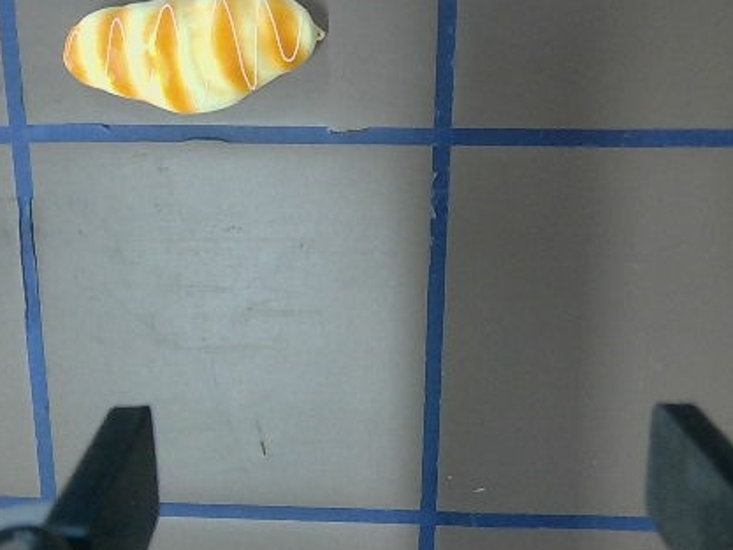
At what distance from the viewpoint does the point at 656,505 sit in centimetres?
14.5

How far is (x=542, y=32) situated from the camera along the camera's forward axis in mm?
436

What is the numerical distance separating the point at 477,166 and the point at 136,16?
0.20 m

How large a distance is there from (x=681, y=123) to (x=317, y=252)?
8.41 inches

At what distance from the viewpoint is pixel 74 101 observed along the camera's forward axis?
0.45m

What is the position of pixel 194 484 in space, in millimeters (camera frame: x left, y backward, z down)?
(109, -526, 132)

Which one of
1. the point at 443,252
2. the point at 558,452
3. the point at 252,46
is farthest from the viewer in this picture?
the point at 558,452

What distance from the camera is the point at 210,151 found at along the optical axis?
46.1cm

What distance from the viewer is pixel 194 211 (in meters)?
0.47

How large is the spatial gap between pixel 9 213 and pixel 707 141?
398mm

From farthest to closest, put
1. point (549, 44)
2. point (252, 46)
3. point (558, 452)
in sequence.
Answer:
point (558, 452), point (549, 44), point (252, 46)

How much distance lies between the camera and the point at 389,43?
440 millimetres

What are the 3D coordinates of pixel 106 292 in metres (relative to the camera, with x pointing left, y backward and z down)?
(0.155, -0.488, 0.010)

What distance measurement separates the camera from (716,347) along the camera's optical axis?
48.7 centimetres

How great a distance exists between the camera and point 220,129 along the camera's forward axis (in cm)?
45.6

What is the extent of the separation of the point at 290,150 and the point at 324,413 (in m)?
0.16

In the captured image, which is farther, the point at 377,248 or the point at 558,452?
the point at 558,452

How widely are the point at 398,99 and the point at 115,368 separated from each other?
0.24 m

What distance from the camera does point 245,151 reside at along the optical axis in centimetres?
46.0

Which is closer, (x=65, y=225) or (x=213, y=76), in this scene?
(x=213, y=76)

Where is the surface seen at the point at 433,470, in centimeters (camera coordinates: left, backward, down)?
(-4.1, -51.8, 12.0)

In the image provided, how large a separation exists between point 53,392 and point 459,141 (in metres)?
0.29
